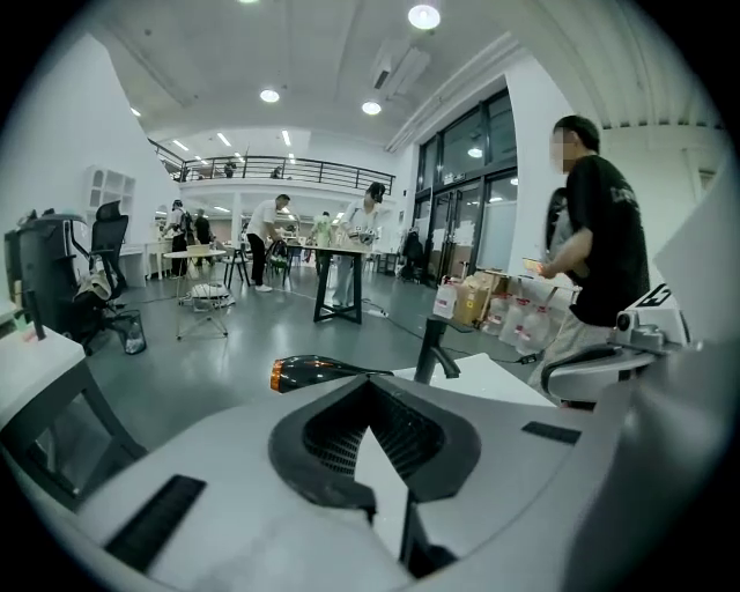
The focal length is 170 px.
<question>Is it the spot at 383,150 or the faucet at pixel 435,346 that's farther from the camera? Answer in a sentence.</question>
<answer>As for the spot at 383,150 and the faucet at pixel 435,346, the farther away is the spot at 383,150.</answer>
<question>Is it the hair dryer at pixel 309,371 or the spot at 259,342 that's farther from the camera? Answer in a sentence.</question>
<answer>As for the hair dryer at pixel 309,371 and the spot at 259,342, the farther away is the spot at 259,342.</answer>
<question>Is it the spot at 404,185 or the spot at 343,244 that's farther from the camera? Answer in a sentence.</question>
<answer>As for the spot at 404,185 and the spot at 343,244, the farther away is the spot at 404,185.</answer>
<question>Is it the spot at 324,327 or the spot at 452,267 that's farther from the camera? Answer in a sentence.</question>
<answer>As for the spot at 324,327 and the spot at 452,267, the farther away is the spot at 452,267.</answer>
